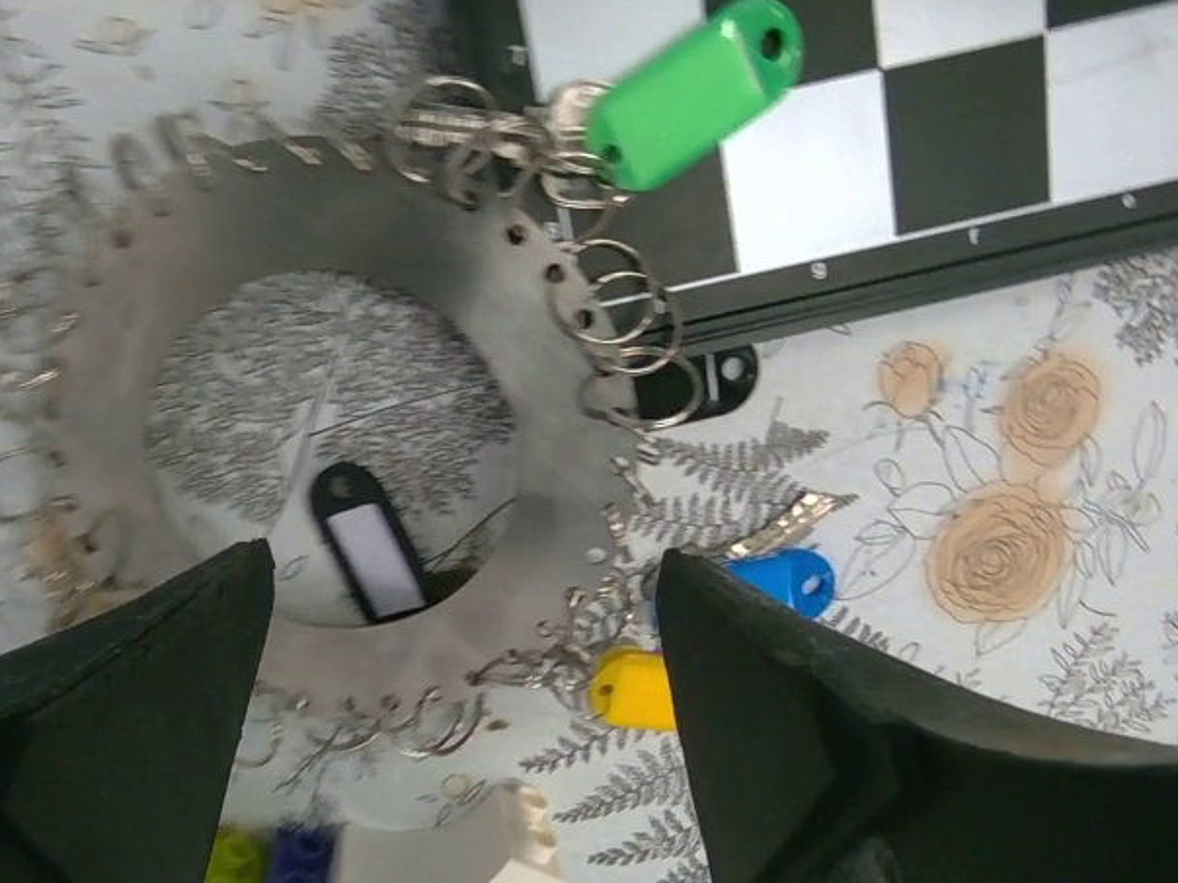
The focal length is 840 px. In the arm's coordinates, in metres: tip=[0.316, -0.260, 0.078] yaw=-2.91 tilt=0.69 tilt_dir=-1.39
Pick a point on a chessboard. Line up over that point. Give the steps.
Chessboard: at (1015, 137)
Where the gripper would land: (450, 497)
Offset right in the picture ≈ 0.122 m
Offset up in the picture ≈ 0.084 m
Picture right, in the arm's axes = (cos(yaw), sin(yaw)) = (cos(-2.91), sin(-2.91)) = (-0.973, -0.230)
Picture up, in the arm's axes = (-sin(yaw), cos(yaw)) = (0.230, -0.973)
Move = offset right · picture right + offset up · picture up = 0.122 · (-0.973, -0.230) + 0.084 · (0.230, -0.973) = (-0.099, -0.110) m
New position = tip + move = (0.316, -0.260) + (-0.099, -0.110) = (0.217, -0.370) m
Length of the move = √((-0.099)² + (-0.110)²) = 0.148 m
Lined up before the move (within 0.02 m)? 0.148 ≥ 0.02, so no
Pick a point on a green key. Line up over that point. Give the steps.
Green key: at (699, 90)
Where the gripper would land: (450, 497)
Offset right in the picture ≈ 0.049 m
Offset up in the picture ≈ 0.090 m
Picture right, in the arm's axes = (cos(yaw), sin(yaw)) = (cos(-2.91), sin(-2.91)) = (-0.973, -0.230)
Picture up, in the arm's axes = (-sin(yaw), cos(yaw)) = (0.230, -0.973)
Move = offset right · picture right + offset up · picture up = 0.049 · (-0.973, -0.230) + 0.090 · (0.230, -0.973) = (-0.027, -0.099) m
New position = tip + move = (0.316, -0.260) + (-0.027, -0.099) = (0.289, -0.359) m
Length of the move = √((-0.027)² + (-0.099)²) = 0.103 m
Lined up before the move (within 0.02 m)? 0.103 ≥ 0.02, so no
